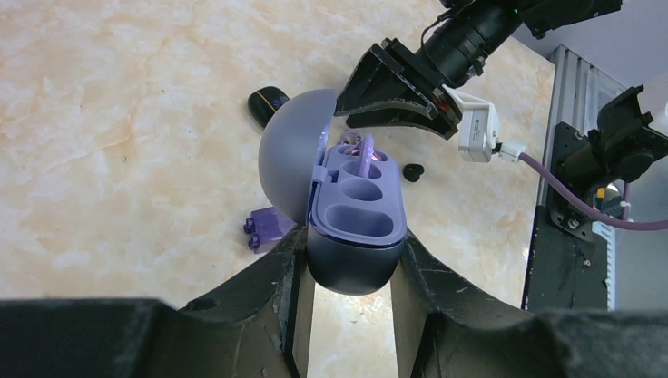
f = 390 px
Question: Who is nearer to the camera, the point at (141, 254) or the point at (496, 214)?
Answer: The point at (141, 254).

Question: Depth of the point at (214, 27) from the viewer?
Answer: 0.47 m.

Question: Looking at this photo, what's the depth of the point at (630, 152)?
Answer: 0.44 m.

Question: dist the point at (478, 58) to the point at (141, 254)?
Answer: 0.36 m.

